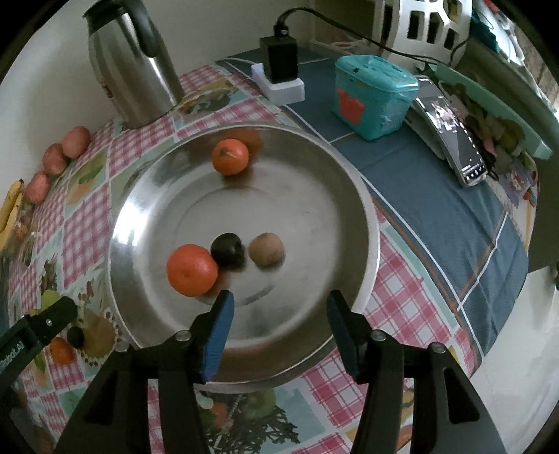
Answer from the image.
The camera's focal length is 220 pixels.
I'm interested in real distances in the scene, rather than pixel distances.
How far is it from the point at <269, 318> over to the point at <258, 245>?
57 mm
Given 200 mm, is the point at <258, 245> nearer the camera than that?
yes
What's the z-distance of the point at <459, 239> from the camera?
166 mm
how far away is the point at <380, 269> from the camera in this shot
161 mm
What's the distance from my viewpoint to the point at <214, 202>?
201 mm
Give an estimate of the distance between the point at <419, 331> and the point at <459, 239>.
111 mm
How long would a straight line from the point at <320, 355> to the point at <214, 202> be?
164 mm
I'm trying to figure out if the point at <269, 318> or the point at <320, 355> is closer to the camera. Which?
the point at <320, 355>
